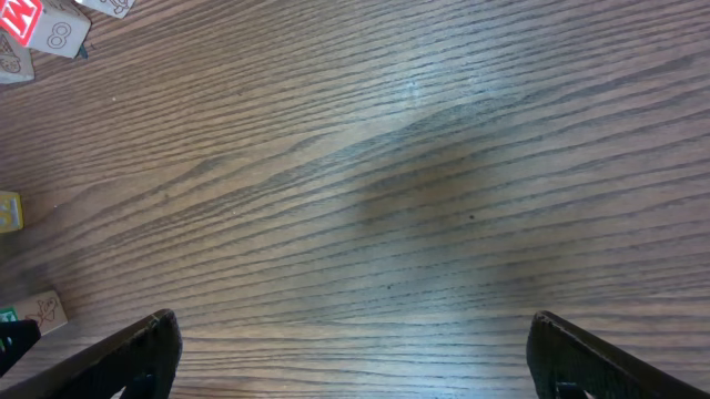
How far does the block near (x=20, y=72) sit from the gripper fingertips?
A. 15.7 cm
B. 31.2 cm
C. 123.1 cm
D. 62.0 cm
B.
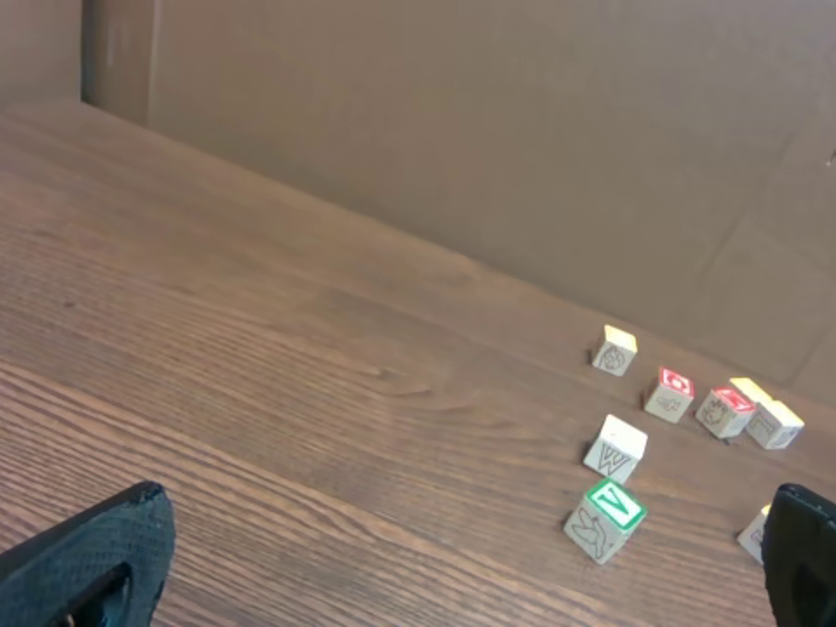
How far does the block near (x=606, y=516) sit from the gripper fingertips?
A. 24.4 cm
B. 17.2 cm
A.
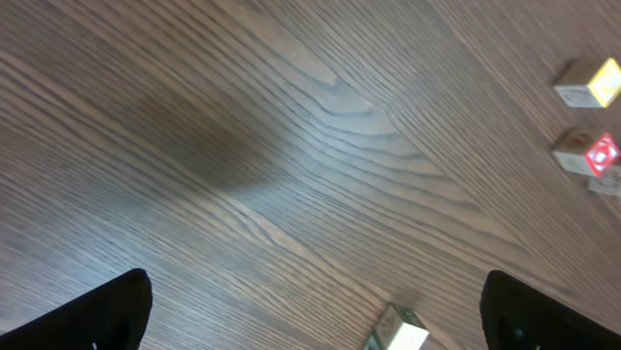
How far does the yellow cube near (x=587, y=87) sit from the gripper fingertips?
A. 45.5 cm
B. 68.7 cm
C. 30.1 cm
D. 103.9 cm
C.
